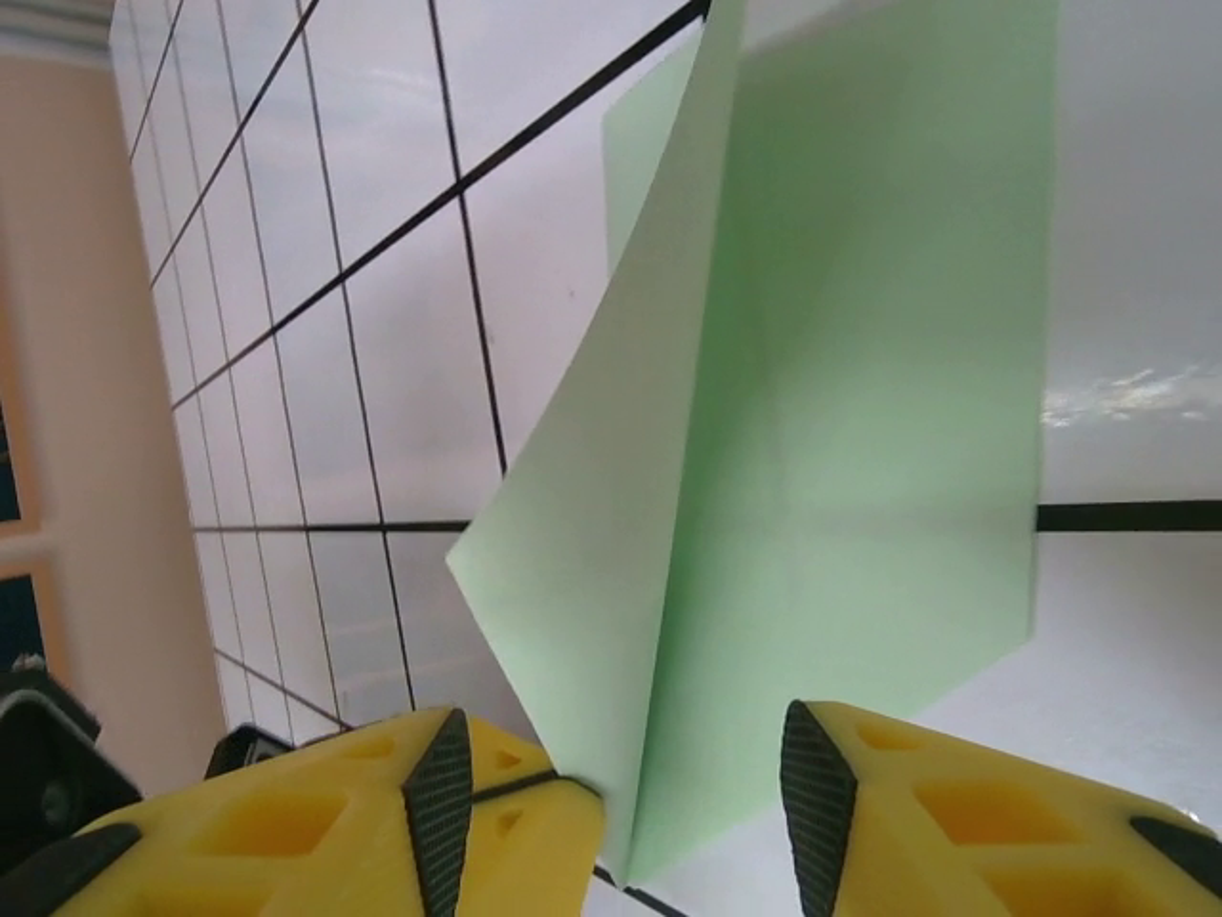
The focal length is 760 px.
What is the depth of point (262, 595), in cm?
46.8
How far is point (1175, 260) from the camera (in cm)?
9.2
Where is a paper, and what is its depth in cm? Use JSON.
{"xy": [850, 438], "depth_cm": 13.1}
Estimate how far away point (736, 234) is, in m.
0.144
